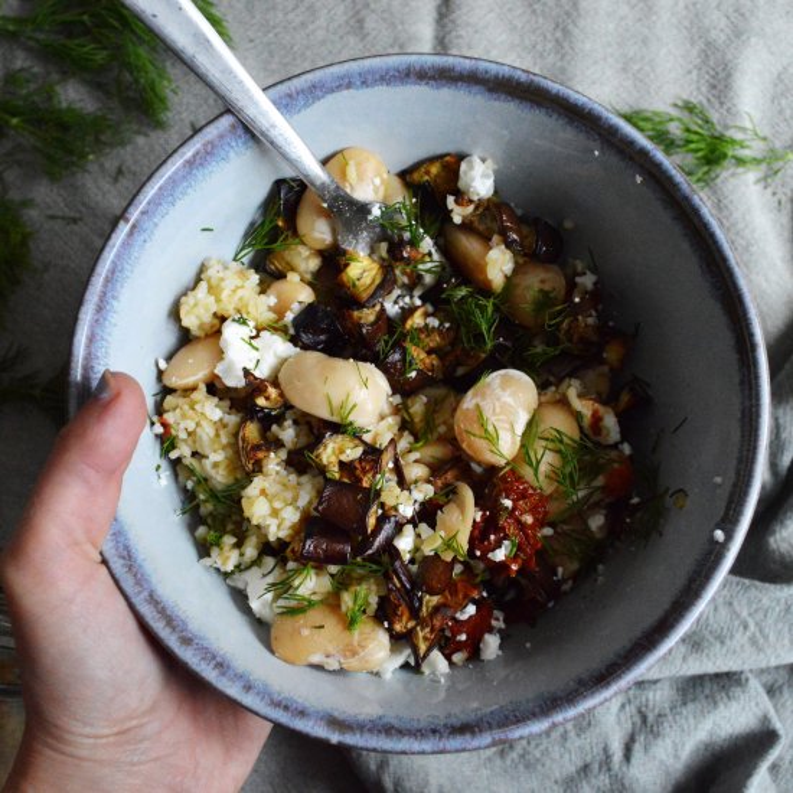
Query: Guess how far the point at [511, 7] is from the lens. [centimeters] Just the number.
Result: 43.1
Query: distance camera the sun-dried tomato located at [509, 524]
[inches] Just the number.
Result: 13.5
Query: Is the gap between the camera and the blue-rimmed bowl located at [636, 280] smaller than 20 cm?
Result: No
